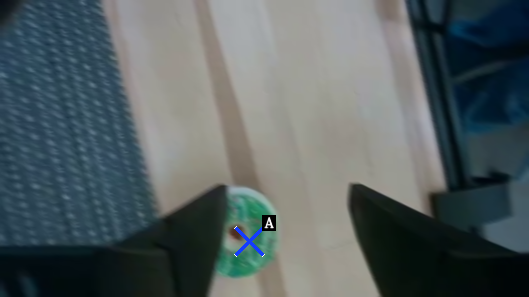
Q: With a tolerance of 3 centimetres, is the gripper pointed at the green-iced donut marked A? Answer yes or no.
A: no
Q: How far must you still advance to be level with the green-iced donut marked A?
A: 2.5 centimetres
